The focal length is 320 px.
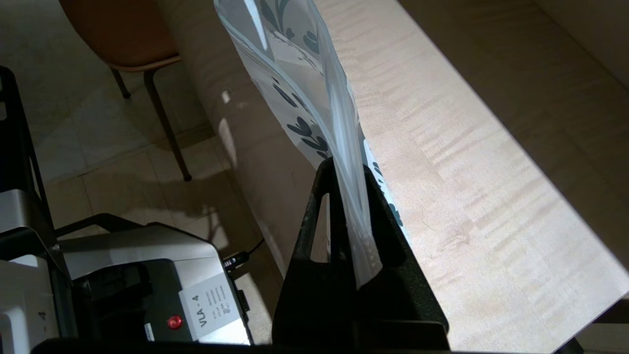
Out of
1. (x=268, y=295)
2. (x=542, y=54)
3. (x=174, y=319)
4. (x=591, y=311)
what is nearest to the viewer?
(x=591, y=311)

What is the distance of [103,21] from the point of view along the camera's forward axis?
26.27 inches

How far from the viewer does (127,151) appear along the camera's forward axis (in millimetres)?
1072

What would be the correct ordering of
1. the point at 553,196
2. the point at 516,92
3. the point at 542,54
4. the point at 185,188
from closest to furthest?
the point at 553,196 → the point at 516,92 → the point at 542,54 → the point at 185,188

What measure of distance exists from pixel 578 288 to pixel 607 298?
2.0 centimetres

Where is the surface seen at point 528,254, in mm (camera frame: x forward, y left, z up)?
(224, -149, -55)

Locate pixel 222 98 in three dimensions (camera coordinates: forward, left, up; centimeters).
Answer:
(25.7, 7.9, 6.5)

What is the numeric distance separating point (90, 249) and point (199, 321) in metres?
0.291

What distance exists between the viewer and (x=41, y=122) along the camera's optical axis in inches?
42.95

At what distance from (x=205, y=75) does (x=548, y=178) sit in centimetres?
29.5

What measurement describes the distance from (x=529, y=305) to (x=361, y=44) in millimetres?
244

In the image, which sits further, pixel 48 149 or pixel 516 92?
pixel 48 149

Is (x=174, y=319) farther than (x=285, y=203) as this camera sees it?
Yes

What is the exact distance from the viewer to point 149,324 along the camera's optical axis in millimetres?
634

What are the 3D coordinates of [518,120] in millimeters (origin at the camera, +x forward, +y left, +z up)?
(274, -172, 50)

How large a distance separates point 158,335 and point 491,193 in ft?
2.207

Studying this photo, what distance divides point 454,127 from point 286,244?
0.166m

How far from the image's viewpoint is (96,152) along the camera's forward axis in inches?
41.73

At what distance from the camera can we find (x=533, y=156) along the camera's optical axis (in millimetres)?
260

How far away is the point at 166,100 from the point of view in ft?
3.849

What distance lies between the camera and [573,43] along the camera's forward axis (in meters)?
0.324

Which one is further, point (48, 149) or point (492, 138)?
point (48, 149)

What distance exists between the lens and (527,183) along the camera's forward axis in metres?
0.248
